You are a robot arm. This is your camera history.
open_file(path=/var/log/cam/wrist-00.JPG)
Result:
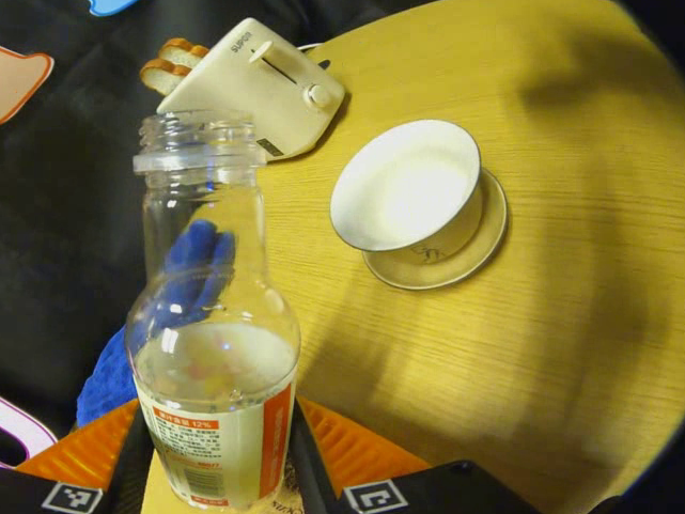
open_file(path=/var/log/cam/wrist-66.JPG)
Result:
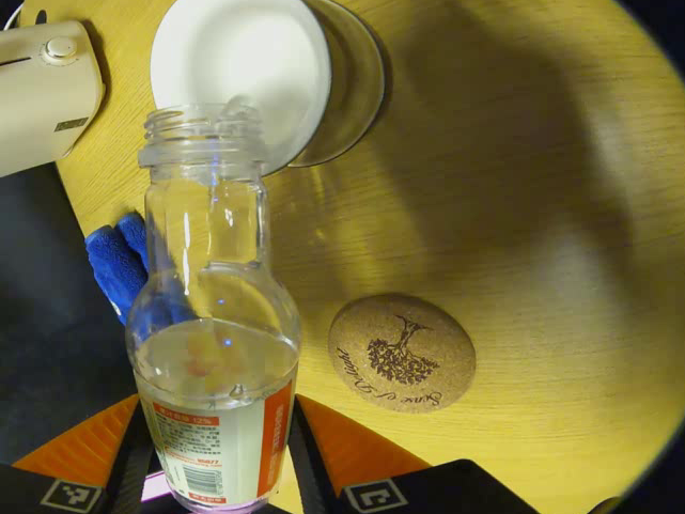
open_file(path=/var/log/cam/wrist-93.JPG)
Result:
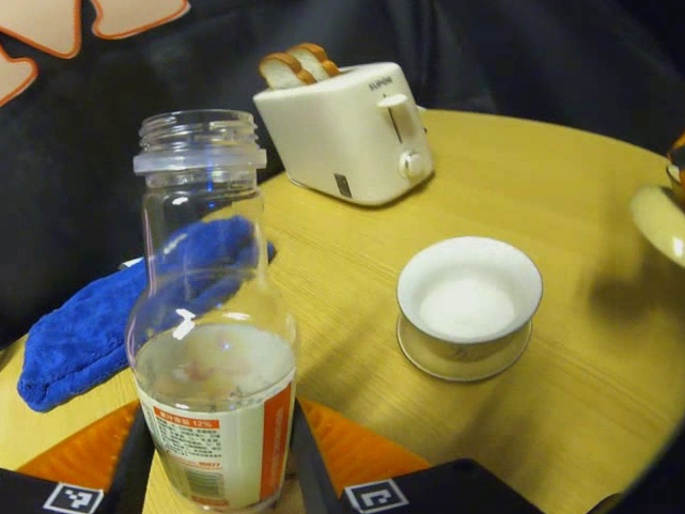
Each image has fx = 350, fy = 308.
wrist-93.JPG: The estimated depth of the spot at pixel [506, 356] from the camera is 182 mm.
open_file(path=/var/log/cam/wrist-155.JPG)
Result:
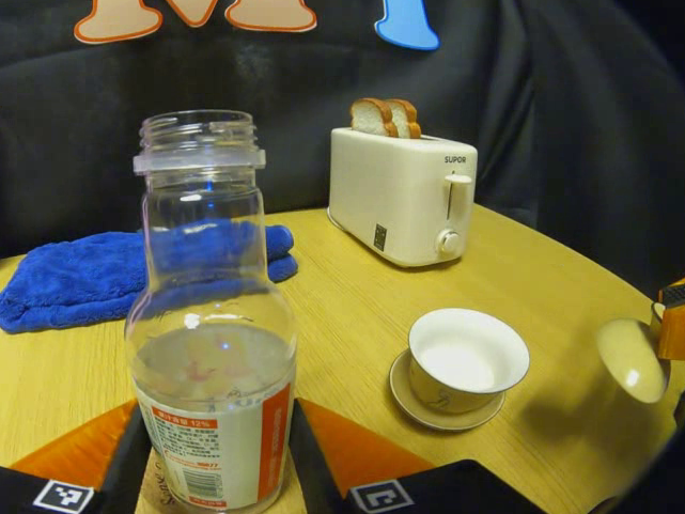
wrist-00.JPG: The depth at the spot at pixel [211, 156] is 80 mm.
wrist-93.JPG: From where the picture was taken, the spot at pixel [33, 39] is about 202 mm away.
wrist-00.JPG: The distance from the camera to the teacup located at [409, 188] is 179 mm.
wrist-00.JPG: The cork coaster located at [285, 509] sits 128 mm from the camera.
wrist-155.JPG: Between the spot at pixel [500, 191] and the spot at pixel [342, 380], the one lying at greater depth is the spot at pixel [500, 191].
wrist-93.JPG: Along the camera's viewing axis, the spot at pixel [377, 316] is 246 mm out.
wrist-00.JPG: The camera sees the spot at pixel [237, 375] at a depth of 87 mm.
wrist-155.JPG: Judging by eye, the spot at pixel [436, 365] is 207 mm from the camera.
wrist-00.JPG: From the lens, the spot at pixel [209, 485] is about 92 mm away.
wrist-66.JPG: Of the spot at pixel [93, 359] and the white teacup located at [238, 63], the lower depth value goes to the white teacup located at [238, 63].
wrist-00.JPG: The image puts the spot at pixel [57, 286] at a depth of 344 mm.
